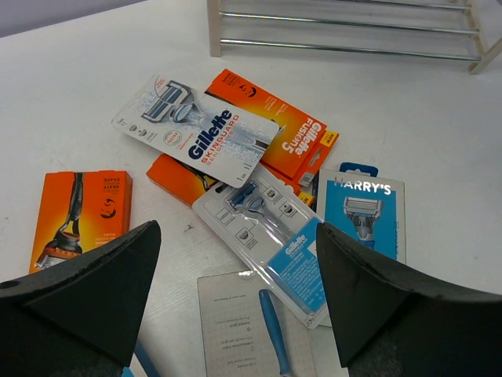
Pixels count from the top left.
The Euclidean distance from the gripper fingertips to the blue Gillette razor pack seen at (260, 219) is 21.9 centimeters.
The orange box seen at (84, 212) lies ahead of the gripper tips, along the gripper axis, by 13.0 centimeters.
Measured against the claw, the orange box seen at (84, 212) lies left.
